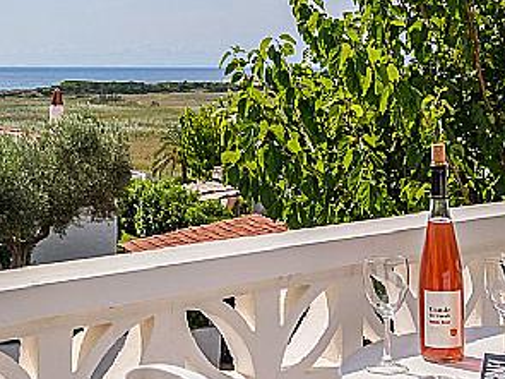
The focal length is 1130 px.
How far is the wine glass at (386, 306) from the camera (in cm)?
170.3
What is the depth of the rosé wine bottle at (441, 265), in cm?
170.3
